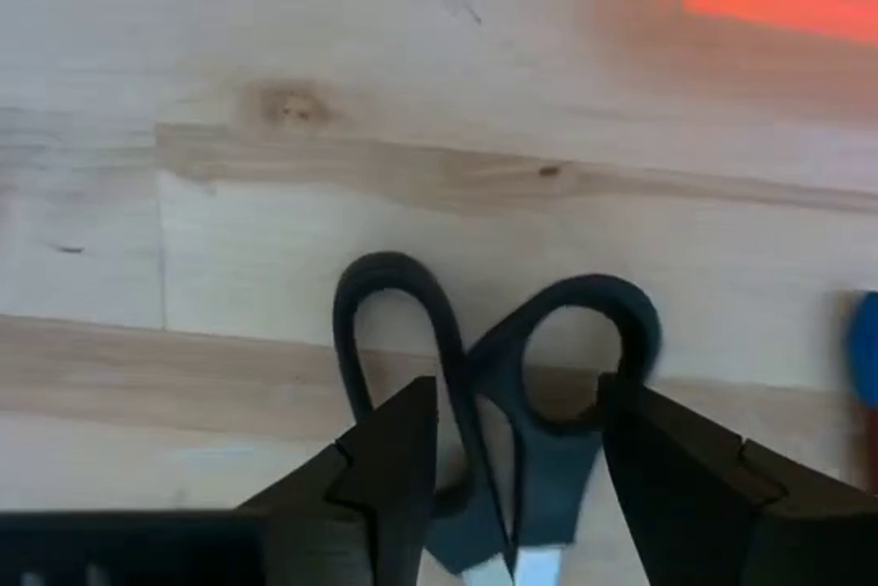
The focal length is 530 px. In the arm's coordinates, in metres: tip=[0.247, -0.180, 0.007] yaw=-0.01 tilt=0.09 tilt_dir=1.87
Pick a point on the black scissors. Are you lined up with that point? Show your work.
Black scissors: pixel (485, 554)
Going straight down, the gripper lands at: (513, 379)
Gap right in the image ≈ -0.006 m
Gap up in the image ≈ -0.048 m
Image right, in the arm's axes = (cos(yaw), sin(yaw)) = (cos(-0.01), sin(-0.01)) = (1.000, -0.010)
Image up, in the arm's axes = (-sin(yaw), cos(yaw)) = (0.010, 1.000)
Move = gap right · image right + gap up · image up = -0.006 · (1.000, -0.010) + (-0.048) · (0.010, 1.000) = (-0.006, -0.048) m
New position = tip + move = (0.247, -0.180) + (-0.006, -0.048) = (0.241, -0.228) m
Length of the move = √((-0.006)² + (-0.048)²) = 0.048 m
Lined up (within 0.02 m)? 0.048 ≥ 0.02, so no
